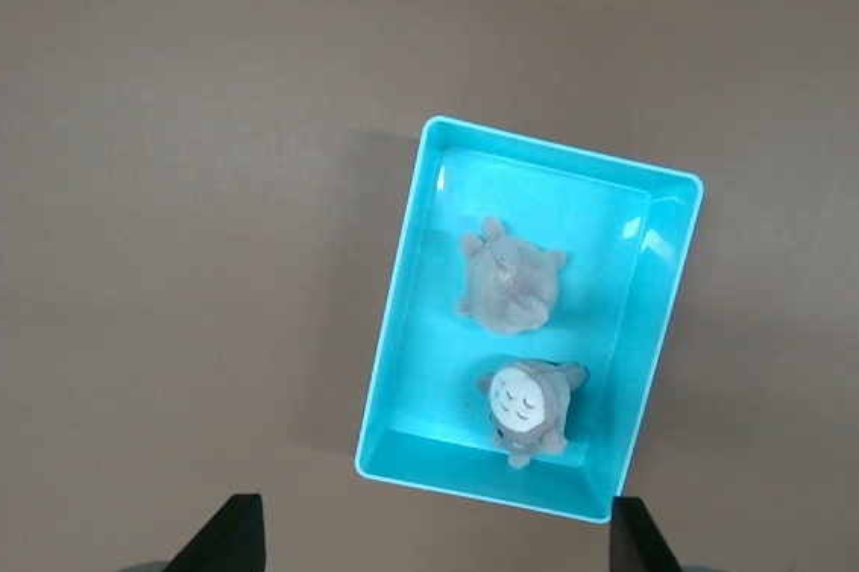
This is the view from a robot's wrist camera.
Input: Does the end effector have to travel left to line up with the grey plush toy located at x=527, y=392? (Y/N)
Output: N
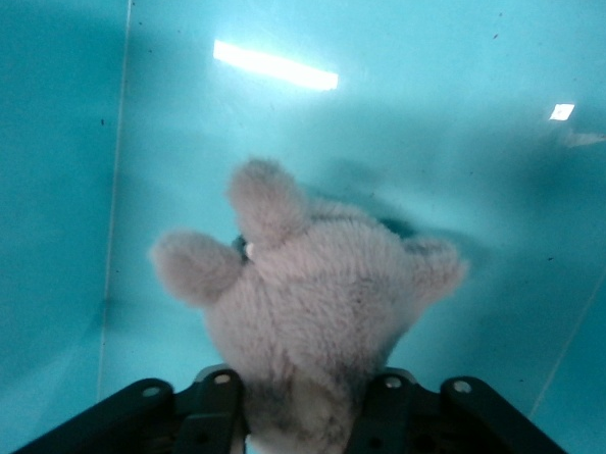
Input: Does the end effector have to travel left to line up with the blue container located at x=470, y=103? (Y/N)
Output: N
